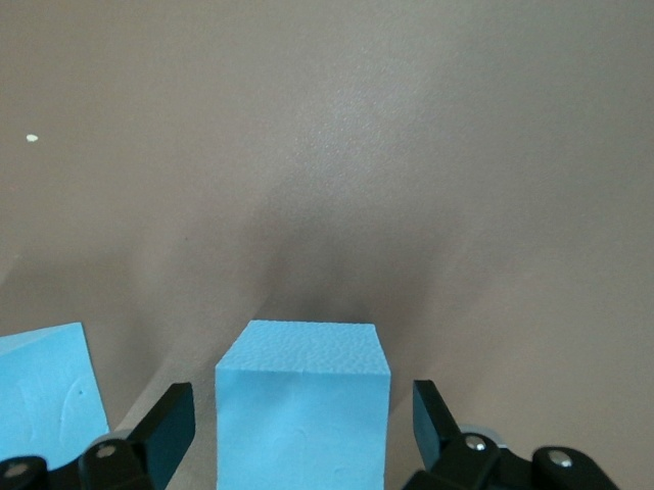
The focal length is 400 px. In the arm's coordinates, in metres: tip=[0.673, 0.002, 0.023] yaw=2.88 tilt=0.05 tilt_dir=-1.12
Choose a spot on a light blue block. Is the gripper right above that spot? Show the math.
Light blue block: at (302, 398)
Where the gripper would land: (303, 390)
Gap right in the image ≈ 0.002 m
Gap up in the image ≈ 0.011 m (measured in the arm's xy plane; from this camera angle, the point appears below the landing spot)
Image right, in the arm's axes = (cos(yaw), sin(yaw)) = (cos(2.88), sin(2.88)) = (-0.966, 0.259)
Image up, in the arm's axes = (-sin(yaw), cos(yaw)) = (-0.259, -0.966)
Move = gap right × image right + gap up × image up = 0.002 × (-0.966, 0.259) + 0.011 × (-0.259, -0.966) = (-0.005, -0.010) m
New position = tip + move = (0.673, 0.002) + (-0.005, -0.010) = (0.668, -0.008) m
Length of the move = √((-0.005)² + (-0.010)²) = 0.011 m
Lined up (within 0.02 m)? 0.011 < 0.02, so yes
